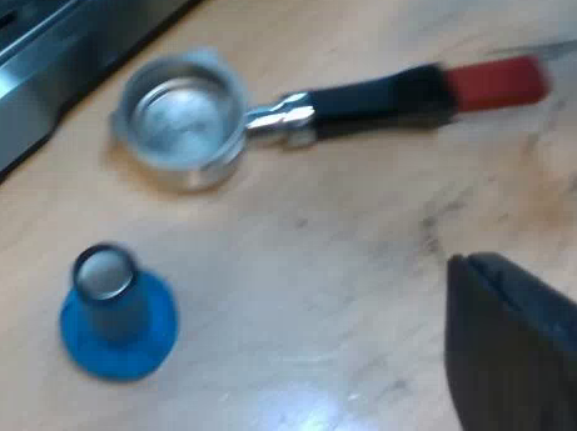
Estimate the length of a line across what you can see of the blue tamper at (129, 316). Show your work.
Real span ≈ 5.0 cm
Opposite edges: (65, 299), (177, 330)
Span in the image = √((177 - 65)² + (330 - 299)²) = 116 px
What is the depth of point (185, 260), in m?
0.350
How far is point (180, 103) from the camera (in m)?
0.366
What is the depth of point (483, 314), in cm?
10.6
